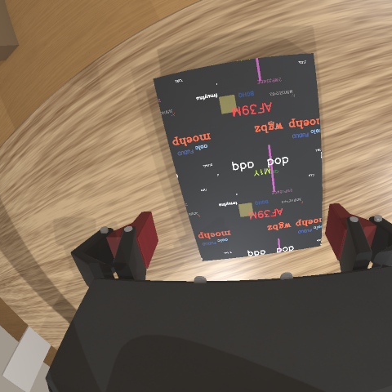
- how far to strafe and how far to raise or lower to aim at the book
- Correction is 0.8 cm right and 1.1 cm up.
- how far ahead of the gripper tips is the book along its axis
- 9.9 cm from the fingertips.
